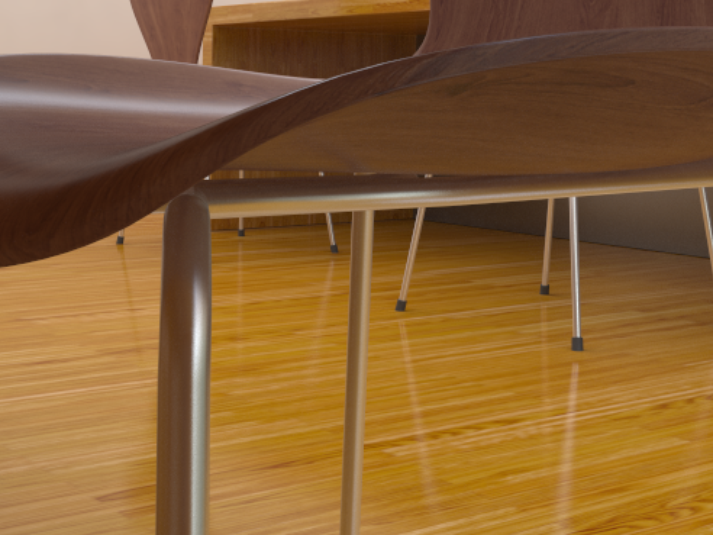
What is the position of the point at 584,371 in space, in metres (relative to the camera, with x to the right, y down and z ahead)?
(0.31, 0.14, 1.81)

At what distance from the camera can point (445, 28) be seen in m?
0.63

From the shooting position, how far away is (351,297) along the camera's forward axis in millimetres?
723

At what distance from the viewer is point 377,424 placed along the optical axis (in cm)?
150

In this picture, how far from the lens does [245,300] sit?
2.35 metres

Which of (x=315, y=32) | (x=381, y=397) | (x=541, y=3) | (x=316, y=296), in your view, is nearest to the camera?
(x=541, y=3)

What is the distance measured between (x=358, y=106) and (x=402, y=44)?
3592 mm

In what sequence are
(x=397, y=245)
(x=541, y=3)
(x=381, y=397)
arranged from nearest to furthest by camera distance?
(x=541, y=3), (x=381, y=397), (x=397, y=245)

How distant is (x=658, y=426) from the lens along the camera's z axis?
1.52 m

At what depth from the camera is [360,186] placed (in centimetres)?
49

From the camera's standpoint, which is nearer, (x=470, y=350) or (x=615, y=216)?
(x=470, y=350)

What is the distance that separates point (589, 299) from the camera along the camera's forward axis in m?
2.45

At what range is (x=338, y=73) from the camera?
3.69 m

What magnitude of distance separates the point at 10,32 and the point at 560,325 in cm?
215

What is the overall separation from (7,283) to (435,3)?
2.00m

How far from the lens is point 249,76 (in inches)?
26.5

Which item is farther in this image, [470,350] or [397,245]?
[397,245]

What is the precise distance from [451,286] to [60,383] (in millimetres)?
1086

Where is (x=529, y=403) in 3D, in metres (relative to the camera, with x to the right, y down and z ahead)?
(0.21, 0.17, 1.62)

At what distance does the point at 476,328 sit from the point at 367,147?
180cm

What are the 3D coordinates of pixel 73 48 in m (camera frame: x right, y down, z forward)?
(-0.85, -0.66, 3.79)

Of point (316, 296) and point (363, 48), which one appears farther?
point (363, 48)

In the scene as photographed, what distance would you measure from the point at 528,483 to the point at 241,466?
287 mm
